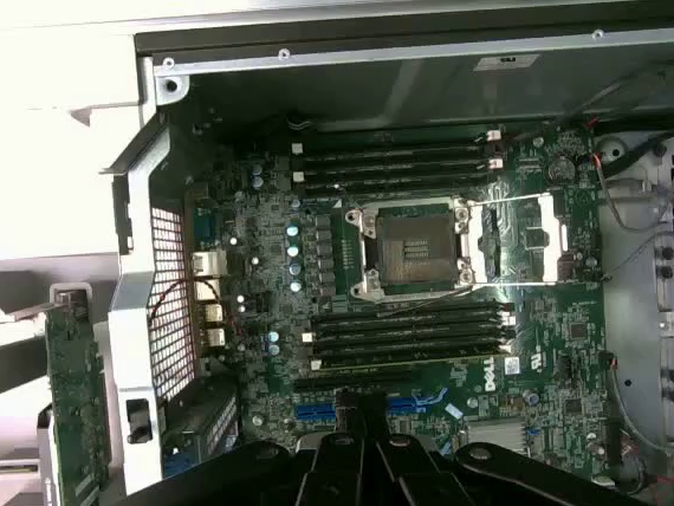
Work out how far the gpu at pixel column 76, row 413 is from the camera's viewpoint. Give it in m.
0.31 m
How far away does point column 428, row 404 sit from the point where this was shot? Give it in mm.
349 mm
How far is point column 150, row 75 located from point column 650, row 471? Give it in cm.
44 cm
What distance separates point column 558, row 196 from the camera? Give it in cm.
36 cm
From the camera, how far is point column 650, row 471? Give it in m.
0.36 m
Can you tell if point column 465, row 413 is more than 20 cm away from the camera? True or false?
true
